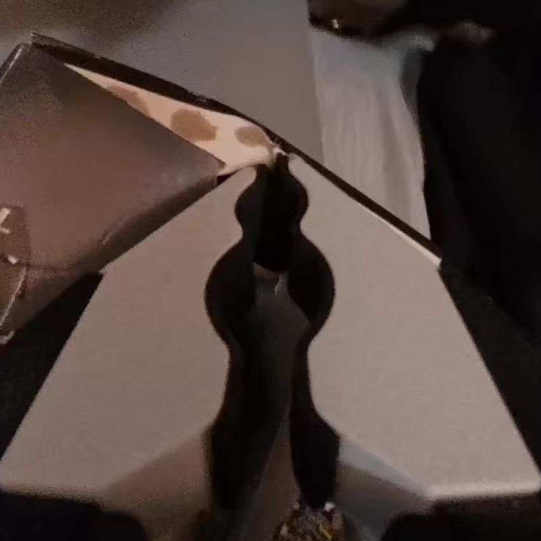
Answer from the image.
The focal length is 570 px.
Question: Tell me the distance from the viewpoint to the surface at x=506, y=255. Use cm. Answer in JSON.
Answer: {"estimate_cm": 31.4}

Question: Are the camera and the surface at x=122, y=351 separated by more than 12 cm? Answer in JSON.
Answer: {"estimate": false}

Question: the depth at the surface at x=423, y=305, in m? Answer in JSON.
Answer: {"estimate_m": 0.091}

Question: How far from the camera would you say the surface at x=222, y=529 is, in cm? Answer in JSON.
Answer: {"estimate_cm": 13.3}

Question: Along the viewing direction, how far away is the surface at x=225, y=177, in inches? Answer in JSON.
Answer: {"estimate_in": 5.4}

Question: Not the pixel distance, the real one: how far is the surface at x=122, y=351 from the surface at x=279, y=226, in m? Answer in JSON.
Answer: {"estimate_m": 0.061}

